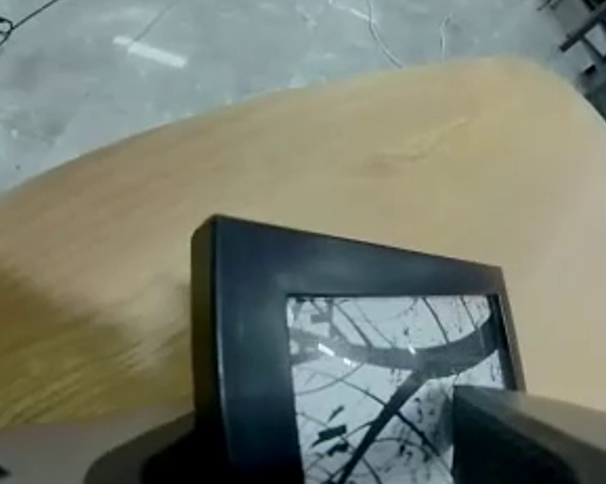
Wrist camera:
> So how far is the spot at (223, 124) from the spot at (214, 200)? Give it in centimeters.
4.4
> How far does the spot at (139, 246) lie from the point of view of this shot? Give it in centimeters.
13.1
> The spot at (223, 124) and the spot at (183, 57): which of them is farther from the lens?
spot at (183, 57)
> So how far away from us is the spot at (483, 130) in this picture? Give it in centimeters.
20.8
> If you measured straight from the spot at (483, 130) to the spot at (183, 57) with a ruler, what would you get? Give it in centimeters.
78.2
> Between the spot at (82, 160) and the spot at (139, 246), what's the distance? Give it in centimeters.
5.3
